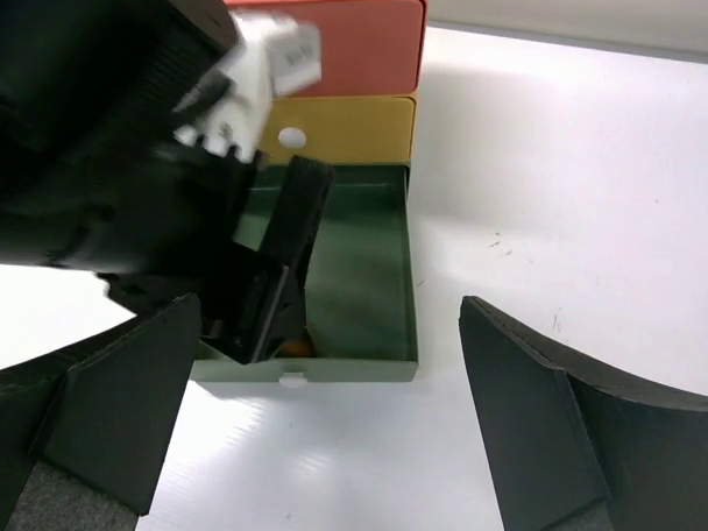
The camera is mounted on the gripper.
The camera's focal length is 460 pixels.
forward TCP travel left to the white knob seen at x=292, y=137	20.9 cm.
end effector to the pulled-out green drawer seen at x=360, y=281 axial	16.1 cm.
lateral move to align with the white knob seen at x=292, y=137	3.6 cm left.
